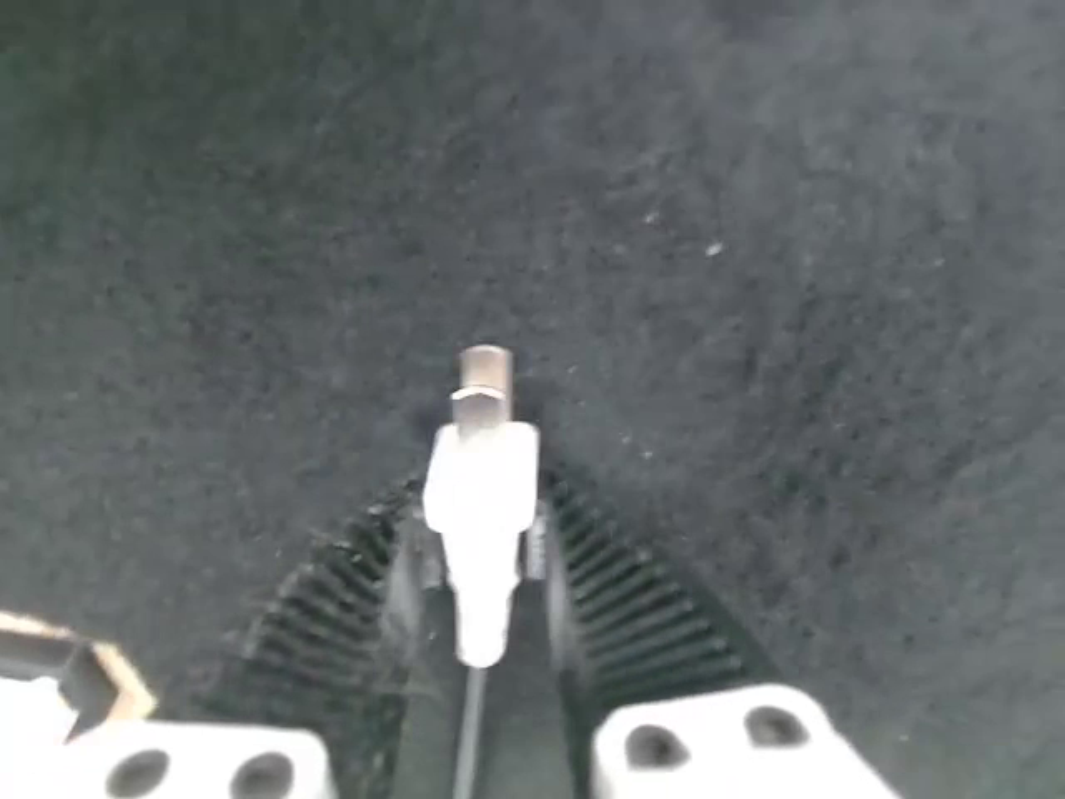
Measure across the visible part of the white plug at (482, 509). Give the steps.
True span: about 1.7 cm
Edges: (423, 497), (532, 520)
Span in the image = sqrt((532 - 423)^2 + (520 - 497)^2) = 111 px
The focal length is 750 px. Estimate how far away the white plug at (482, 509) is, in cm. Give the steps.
Depth = focal length * true span / span in the image = 750 * 1.7 / 111 = 11.5 cm
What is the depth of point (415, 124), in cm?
10.2
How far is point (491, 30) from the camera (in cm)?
9.8
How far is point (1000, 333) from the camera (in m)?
0.120
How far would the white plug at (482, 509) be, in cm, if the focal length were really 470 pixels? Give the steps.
Depth = focal length * true span / span in the image = 470 * 1.7 / 111 = 7.2 cm
